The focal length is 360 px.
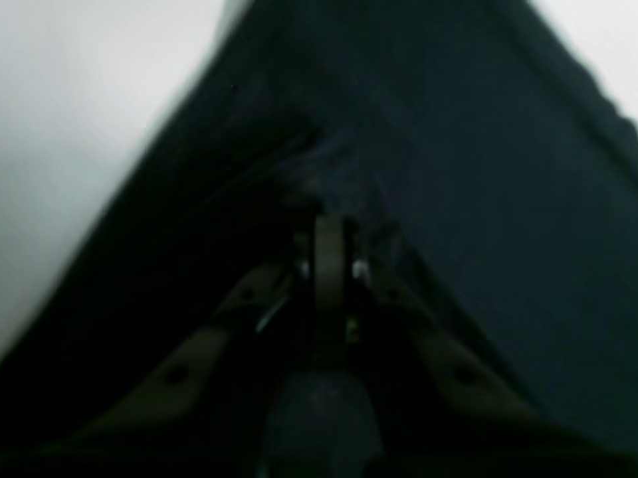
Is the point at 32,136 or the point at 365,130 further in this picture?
the point at 365,130

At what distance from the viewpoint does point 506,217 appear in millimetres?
179

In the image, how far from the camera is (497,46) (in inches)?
7.54

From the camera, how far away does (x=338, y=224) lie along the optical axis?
0.355ft

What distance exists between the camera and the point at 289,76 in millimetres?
137

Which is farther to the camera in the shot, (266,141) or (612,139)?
(612,139)

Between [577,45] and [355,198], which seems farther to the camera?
[577,45]

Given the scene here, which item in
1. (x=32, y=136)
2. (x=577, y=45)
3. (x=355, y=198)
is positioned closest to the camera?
(x=32, y=136)

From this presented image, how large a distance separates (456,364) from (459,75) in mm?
160

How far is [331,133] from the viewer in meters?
0.143

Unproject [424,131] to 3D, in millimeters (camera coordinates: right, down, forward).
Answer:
(48, -49, 164)

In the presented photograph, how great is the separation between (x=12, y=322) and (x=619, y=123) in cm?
32.7

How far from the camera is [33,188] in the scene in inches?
3.87

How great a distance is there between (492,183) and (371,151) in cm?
7.2

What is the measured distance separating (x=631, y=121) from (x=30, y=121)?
32.8cm

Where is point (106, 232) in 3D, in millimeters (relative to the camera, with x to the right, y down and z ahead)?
(-62, -2, 106)

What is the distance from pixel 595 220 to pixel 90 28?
0.261m

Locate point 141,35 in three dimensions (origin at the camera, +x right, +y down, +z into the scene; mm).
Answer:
(-56, -64, 115)

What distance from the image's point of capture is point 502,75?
0.191 meters

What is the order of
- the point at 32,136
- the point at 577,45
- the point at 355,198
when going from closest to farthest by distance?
1. the point at 32,136
2. the point at 355,198
3. the point at 577,45

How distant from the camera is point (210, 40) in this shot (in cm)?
12.5

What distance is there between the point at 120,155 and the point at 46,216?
26 millimetres

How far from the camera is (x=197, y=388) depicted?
6.0 centimetres
